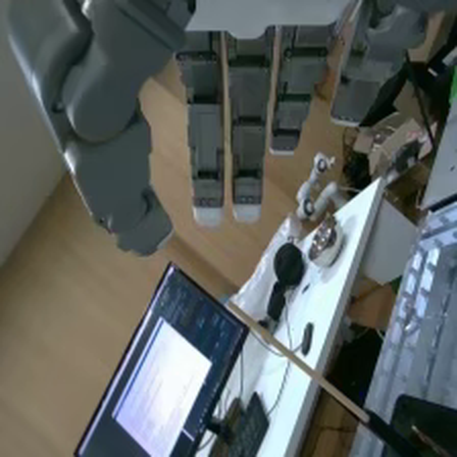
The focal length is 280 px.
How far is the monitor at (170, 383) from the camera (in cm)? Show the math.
True size ~ 32.8 cm
Opposite edges: (121, 359), (214, 405)
Apparent size = sqrt((214 - 121)**2 + (405 - 359)**2) = 104 px
Distance = focal length * true size / apparent size = 280 * 32.8 / 104 = 88.3 cm
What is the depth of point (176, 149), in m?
2.73
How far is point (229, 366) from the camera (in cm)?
90.4
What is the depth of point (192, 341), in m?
0.92
